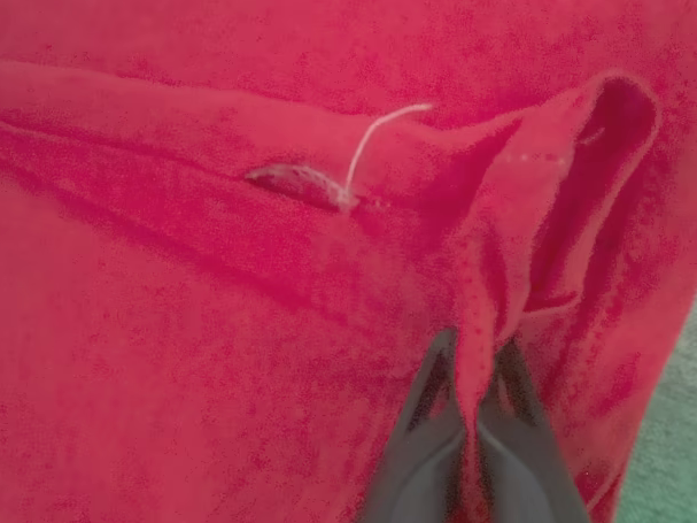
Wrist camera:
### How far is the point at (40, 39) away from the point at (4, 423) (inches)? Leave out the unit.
3.2

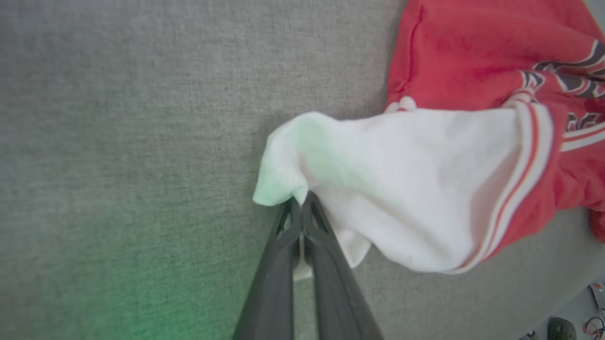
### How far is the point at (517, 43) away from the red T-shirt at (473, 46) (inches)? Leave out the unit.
1.2

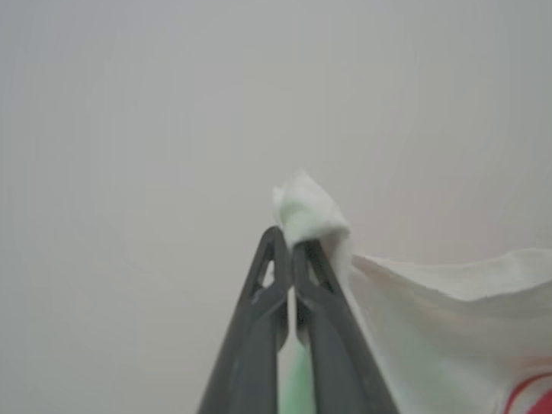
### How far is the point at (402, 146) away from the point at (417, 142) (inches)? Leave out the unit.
0.5

